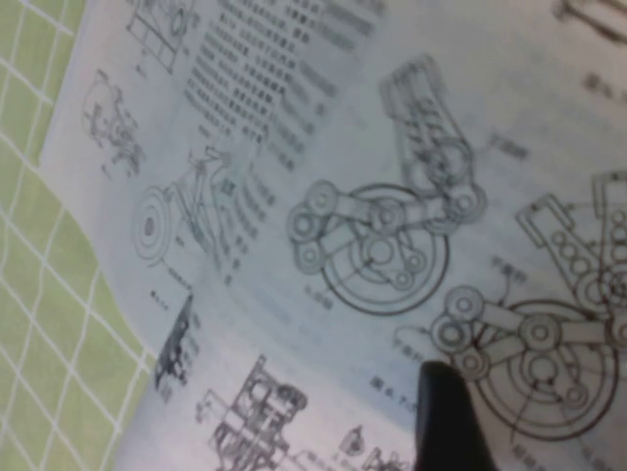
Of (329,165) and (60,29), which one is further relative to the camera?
(60,29)

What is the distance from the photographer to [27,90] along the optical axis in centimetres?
35.5

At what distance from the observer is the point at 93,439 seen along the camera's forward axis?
1.014ft

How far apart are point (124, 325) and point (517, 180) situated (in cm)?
21.7

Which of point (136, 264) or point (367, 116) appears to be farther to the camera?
point (136, 264)

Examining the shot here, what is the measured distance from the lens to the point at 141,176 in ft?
0.823

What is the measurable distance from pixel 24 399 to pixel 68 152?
0.507 feet

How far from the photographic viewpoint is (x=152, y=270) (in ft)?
0.800

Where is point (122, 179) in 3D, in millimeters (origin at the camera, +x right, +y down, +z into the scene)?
(-84, -31, 267)

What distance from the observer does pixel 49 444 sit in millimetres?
340

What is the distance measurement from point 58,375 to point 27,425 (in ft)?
0.165

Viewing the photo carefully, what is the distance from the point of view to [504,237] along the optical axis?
0.435 feet

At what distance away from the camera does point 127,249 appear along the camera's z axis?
261mm

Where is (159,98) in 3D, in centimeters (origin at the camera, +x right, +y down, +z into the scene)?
(-6.2, -6.1, 24.2)

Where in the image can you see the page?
[372,196]

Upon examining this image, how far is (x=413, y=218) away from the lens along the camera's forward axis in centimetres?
14.4

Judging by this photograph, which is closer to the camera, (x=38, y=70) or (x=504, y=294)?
(x=504, y=294)

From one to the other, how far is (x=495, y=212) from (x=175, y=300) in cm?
13.7
